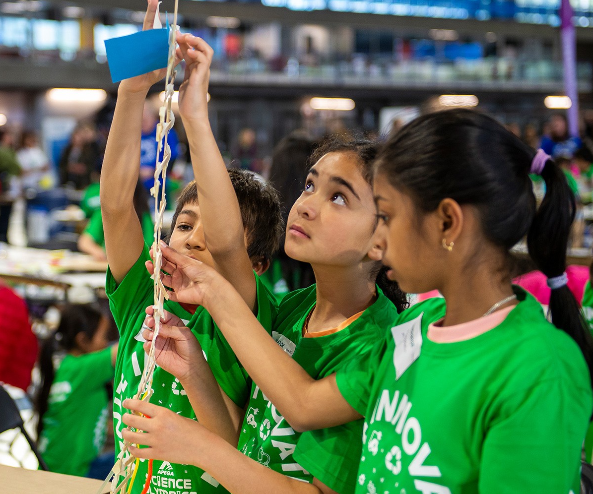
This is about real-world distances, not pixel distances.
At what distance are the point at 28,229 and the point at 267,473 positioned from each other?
27.8 ft

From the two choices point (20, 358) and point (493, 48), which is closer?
point (20, 358)

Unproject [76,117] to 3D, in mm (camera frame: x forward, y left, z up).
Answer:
(18641, 6022, 3533)

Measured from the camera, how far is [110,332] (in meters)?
3.85

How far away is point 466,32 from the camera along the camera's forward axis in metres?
17.8

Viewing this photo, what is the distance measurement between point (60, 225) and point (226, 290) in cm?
728

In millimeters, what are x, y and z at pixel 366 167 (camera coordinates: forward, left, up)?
(1259, -129, 146)

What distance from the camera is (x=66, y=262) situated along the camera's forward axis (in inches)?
173

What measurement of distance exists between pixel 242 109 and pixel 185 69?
65.5ft

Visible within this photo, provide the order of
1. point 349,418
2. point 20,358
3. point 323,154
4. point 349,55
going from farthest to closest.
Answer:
point 349,55, point 20,358, point 323,154, point 349,418

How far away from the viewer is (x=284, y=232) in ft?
6.12

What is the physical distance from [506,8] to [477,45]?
3.17 metres

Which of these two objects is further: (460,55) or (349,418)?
(460,55)

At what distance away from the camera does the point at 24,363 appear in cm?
293

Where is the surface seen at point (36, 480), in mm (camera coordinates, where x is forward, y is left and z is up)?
(1452, 554, -497)

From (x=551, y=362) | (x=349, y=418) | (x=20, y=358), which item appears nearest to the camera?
(x=551, y=362)

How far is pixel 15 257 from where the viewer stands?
15.1ft

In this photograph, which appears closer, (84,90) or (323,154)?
(323,154)

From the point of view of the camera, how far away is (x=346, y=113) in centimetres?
2188

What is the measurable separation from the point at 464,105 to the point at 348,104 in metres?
21.3

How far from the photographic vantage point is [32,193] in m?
8.98

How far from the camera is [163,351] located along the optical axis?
1.21m

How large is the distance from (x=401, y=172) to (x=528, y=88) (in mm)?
23644
